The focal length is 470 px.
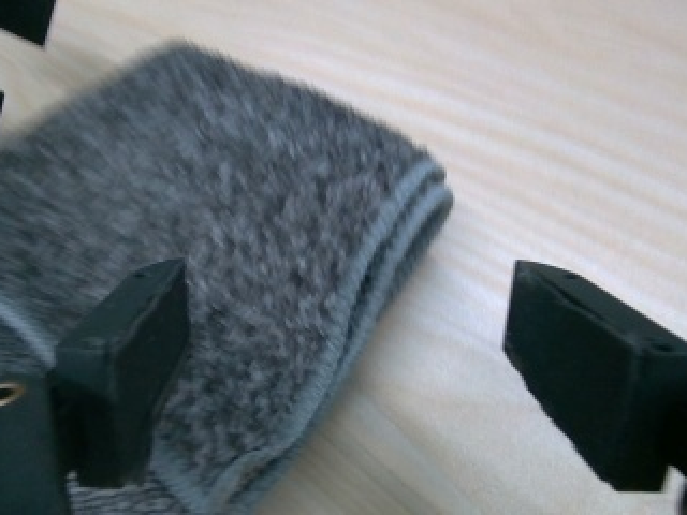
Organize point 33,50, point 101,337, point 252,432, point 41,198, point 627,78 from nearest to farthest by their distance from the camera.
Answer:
point 101,337, point 252,432, point 41,198, point 627,78, point 33,50

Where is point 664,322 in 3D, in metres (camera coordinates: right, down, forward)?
(0.099, 0.020, 0.152)

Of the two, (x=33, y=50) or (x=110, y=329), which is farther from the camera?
(x=33, y=50)

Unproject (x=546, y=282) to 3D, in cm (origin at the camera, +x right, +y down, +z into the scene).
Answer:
(3.7, 0.5, 8.9)

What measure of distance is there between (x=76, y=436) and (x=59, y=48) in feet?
0.777

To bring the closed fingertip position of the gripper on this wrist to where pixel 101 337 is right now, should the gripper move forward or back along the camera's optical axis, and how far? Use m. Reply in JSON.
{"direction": "back", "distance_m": 0.049}

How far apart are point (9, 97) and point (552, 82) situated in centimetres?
24.9

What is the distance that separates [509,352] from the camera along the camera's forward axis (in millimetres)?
100

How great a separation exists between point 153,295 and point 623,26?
24.4cm

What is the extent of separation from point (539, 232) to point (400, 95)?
3.29 inches

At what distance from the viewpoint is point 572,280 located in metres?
0.089

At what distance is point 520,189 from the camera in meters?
0.178

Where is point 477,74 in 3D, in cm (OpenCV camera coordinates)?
(5.8, -8.1, 20.9)

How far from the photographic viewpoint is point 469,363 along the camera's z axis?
0.478 ft

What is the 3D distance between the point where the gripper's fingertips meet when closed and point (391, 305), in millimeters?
45

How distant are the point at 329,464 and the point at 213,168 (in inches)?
3.93

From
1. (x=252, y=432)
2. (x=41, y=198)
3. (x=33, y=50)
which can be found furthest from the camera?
(x=33, y=50)

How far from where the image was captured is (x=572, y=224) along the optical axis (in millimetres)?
171

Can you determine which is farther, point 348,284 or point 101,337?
point 348,284

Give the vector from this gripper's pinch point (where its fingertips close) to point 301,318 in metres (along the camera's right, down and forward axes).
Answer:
(-0.012, 0.011, 0.018)

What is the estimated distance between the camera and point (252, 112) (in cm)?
16.2

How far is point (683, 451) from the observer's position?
0.069m

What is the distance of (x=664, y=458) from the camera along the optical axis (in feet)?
0.234

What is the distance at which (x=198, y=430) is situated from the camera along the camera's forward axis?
0.116 m

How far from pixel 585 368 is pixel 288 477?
0.086m

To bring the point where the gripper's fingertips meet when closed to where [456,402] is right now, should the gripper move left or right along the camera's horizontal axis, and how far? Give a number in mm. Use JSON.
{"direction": "right", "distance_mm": 33}

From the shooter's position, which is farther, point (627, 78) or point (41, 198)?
point (627, 78)
